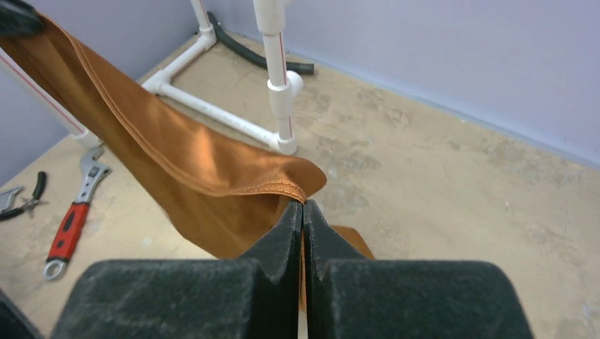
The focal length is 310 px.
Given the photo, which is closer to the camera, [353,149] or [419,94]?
[353,149]

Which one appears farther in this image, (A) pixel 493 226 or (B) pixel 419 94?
(B) pixel 419 94

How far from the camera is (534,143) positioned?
569 mm

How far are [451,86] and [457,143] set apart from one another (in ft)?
0.391

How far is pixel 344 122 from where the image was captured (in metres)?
0.623

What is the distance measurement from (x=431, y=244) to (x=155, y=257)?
44.3 cm

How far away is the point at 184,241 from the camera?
20.03 inches

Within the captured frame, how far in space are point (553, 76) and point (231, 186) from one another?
565mm

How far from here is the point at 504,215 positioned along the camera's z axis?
0.499 meters

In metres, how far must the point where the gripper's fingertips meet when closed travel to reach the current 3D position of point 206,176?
0.076

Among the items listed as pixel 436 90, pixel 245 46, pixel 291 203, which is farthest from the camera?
pixel 245 46

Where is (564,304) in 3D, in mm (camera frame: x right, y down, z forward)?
(360, 182, 423)

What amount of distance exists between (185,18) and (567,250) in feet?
3.192

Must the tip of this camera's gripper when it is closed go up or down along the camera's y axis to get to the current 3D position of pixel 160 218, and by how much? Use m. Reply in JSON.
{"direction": "down", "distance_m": 0.061}

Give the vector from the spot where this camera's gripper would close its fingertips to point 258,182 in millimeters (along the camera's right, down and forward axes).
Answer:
(-26, -11, 33)

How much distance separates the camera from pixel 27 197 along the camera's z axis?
22.49 inches

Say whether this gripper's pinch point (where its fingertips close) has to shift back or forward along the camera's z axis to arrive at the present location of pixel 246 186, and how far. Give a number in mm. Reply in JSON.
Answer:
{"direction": "forward", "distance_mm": 35}

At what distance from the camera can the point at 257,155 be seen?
201mm

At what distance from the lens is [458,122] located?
60.6cm

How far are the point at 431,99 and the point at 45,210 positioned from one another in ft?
2.551

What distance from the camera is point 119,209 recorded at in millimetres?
548

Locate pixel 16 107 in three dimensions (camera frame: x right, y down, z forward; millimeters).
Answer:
(-563, -131, 592)

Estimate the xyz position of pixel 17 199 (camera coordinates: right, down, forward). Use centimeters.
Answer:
(-54.2, 4.7, 57.0)

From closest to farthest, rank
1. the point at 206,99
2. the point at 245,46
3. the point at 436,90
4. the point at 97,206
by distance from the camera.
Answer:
the point at 97,206 < the point at 436,90 < the point at 206,99 < the point at 245,46

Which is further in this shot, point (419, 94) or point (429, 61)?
point (419, 94)

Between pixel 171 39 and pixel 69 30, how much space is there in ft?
0.806

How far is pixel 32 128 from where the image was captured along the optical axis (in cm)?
62.6
